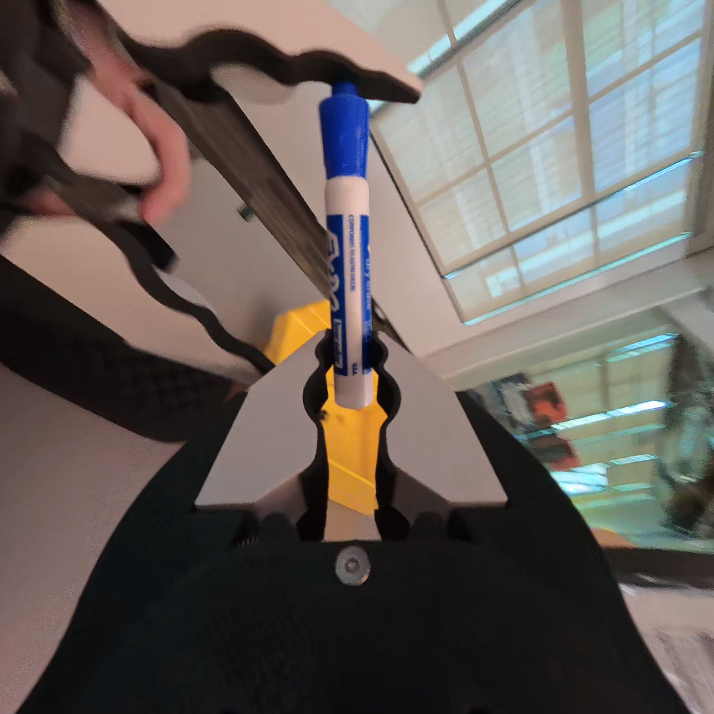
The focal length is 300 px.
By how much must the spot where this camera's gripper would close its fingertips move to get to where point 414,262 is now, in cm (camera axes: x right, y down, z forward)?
(57.0, -92.0, 281.2)

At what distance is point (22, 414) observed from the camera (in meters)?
0.194

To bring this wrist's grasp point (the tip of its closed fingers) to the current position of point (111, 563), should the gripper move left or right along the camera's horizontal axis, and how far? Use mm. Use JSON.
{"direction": "left", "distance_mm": 43}

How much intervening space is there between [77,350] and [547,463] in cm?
556.9

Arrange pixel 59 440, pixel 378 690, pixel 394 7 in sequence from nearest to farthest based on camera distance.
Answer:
pixel 378 690 → pixel 59 440 → pixel 394 7

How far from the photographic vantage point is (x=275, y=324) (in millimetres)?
455

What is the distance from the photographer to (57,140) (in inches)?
3.59

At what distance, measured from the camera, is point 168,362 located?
0.893 ft

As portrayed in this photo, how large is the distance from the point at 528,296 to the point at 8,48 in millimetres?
3777

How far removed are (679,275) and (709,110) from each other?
1267 millimetres

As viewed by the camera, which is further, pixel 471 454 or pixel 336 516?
pixel 336 516

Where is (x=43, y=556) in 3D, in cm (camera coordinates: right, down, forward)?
(-18.8, 12.0, 18.0)

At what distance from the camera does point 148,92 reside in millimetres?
136

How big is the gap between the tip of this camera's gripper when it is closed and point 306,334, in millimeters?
295

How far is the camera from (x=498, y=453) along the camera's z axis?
0.074m

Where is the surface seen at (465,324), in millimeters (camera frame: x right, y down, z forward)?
(1256, -383, 3484)

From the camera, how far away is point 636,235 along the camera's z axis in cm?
276.1

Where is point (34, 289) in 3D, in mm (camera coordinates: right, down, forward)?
(-100, -21, 93)

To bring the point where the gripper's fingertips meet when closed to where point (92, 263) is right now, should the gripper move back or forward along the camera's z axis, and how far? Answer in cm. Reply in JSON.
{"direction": "back", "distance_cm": 5.9}

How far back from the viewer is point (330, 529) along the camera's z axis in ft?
1.309

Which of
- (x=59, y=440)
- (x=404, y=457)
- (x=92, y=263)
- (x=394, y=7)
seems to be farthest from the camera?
(x=394, y=7)

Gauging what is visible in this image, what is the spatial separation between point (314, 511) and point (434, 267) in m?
2.958

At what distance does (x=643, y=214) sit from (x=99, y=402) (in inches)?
151.62

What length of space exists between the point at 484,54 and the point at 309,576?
292.4cm

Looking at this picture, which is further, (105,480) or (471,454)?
(105,480)

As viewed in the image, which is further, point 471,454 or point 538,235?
point 538,235

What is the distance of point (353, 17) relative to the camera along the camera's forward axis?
186.9cm
